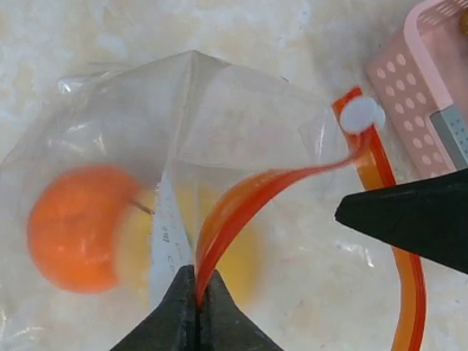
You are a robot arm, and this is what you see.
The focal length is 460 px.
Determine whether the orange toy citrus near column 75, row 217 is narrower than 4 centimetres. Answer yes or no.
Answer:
No
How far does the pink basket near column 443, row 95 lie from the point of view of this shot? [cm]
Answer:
28.5 centimetres
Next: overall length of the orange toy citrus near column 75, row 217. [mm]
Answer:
84 millimetres
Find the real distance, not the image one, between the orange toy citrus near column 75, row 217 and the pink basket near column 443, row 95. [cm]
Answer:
24.2 centimetres
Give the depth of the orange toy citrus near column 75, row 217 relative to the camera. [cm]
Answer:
29.2 centimetres
